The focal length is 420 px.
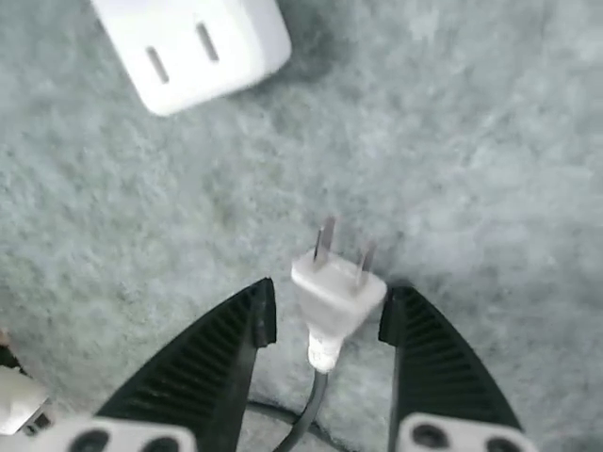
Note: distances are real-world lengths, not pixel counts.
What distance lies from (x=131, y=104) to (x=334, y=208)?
0.062m

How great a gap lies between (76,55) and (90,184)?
0.041 metres

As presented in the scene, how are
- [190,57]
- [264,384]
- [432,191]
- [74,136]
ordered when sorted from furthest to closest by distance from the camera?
[264,384] > [74,136] > [432,191] > [190,57]

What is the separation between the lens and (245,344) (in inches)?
4.08

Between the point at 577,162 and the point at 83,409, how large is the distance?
9.82 inches

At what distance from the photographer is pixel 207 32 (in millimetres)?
80

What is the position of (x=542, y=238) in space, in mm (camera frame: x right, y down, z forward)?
(56, 3, 103)

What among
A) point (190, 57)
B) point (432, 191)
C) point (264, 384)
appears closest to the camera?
point (190, 57)

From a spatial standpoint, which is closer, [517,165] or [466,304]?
[517,165]

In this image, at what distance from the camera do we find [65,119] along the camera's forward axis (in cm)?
12.6

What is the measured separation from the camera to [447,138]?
97mm

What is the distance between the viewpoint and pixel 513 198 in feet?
0.327

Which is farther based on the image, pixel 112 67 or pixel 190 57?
pixel 112 67

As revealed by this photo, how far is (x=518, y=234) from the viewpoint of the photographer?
0.104m

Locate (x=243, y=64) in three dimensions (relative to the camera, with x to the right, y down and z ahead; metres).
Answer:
(-0.013, -0.032, 0.084)

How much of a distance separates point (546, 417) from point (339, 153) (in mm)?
107

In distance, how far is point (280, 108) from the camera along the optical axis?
0.105 meters

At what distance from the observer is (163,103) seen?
92 mm

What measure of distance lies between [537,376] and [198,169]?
0.116 metres

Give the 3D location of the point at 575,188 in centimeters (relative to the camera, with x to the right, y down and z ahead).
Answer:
(5.9, -0.8, 9.5)

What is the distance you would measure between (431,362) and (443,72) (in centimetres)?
6.2

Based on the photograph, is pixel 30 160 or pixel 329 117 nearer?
pixel 329 117

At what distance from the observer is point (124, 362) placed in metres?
0.189
